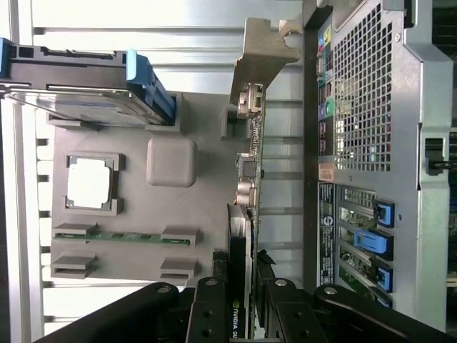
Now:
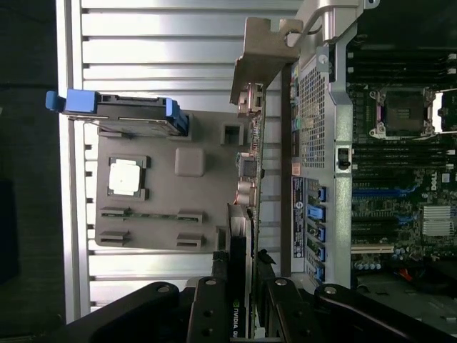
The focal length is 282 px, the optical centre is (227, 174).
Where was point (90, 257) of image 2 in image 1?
[45, 291]
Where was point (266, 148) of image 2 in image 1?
[280, 143]
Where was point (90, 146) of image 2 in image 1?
[45, 141]
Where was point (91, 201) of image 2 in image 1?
[47, 214]
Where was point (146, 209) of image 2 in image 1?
[119, 227]
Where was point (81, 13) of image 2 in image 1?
out of view
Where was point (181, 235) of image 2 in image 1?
[167, 262]
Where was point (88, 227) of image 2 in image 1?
[42, 250]
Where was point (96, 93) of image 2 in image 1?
[5, 41]
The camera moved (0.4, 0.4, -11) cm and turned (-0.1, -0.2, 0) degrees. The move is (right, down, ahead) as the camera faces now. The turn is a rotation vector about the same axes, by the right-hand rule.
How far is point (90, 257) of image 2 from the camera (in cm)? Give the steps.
Match in image 1: (45, 291)
Lens distortion: small
Without the rotation = (45, 291) rotated by (0.1, 0.2, 0) degrees = (47, 290)
Parallax in x = 47 - 90 = -43 px
Pixels from centre = 47 - 227 = -180 px
Depth = (focal length · move right - pixels from centre · move ahead) / parallax = (282 · 0.4 - (-180) · (-11)) / (-43) = (112.8 - 1980) / (-43) = -1867.2 / (-43) = 43.4 cm
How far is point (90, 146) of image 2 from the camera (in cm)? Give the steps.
Match in image 1: (45, 141)
Lens distortion: small
Without the rotation = (45, 141) rotated by (0.1, 0.2, 0) degrees = (46, 141)
Parallax in x = 46 - 90 = -44 px
Pixels from centre = 46 - 227 = -181 px
Depth = (focal length · move right - pixels from centre · move ahead) / parallax = (282 · 0.4 - (-181) · (-11)) / (-44) = (112.8 - 1991) / (-44) = -1878.2 / (-44) = 42.7 cm
